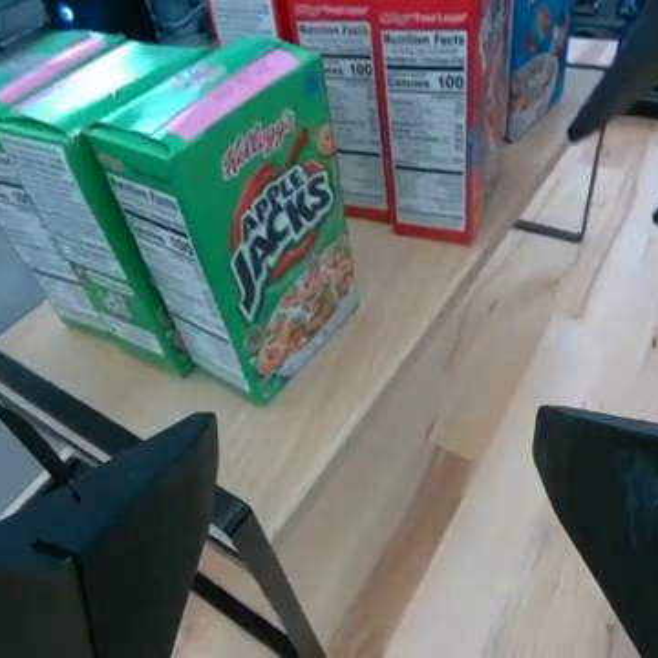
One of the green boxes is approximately 83 mm in width.
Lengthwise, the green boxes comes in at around 129 mm.
